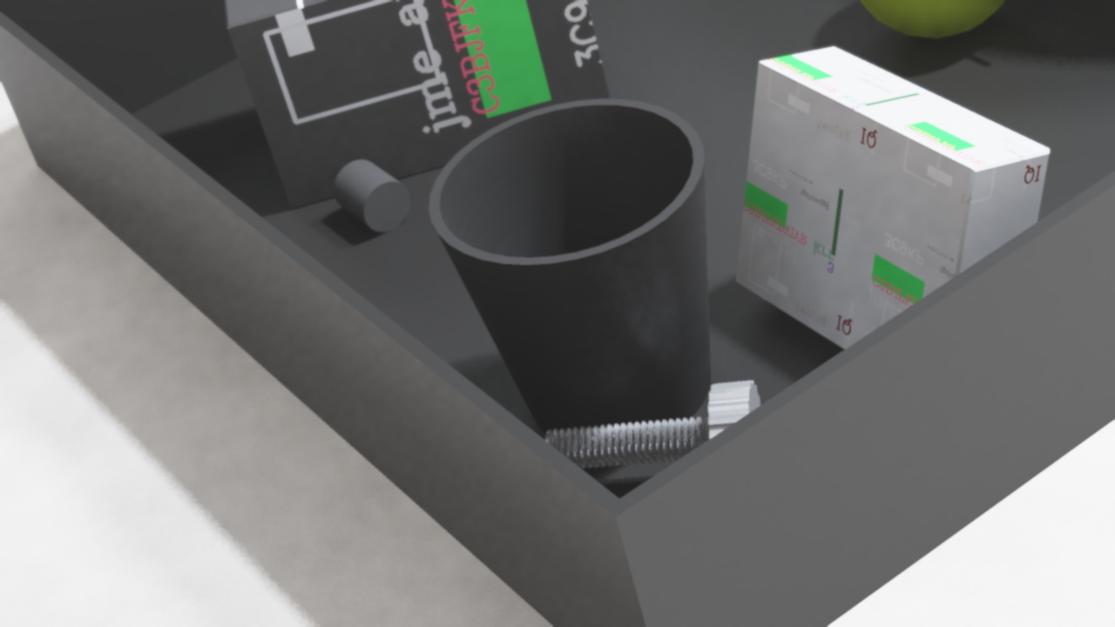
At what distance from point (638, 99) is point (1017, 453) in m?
0.24

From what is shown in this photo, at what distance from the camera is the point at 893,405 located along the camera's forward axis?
532 millimetres

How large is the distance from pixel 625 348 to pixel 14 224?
0.987 feet

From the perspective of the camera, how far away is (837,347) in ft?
2.08

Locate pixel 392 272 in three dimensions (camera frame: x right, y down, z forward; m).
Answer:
(-0.054, -0.014, 0.713)

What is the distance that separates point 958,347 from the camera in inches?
21.18

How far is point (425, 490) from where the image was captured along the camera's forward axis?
0.61 meters

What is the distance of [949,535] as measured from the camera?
56.8cm

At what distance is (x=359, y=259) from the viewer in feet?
2.37

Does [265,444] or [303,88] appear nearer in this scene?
[265,444]

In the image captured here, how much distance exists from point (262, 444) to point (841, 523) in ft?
0.66

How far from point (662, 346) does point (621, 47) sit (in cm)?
22.4

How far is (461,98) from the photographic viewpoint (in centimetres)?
74.2

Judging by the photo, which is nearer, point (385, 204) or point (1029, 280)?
point (1029, 280)

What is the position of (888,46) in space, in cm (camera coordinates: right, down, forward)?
(11.5, -9.3, 75.6)

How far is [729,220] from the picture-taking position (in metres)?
0.69

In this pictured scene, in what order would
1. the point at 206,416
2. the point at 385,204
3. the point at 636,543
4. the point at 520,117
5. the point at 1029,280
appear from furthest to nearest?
the point at 385,204, the point at 206,416, the point at 520,117, the point at 1029,280, the point at 636,543
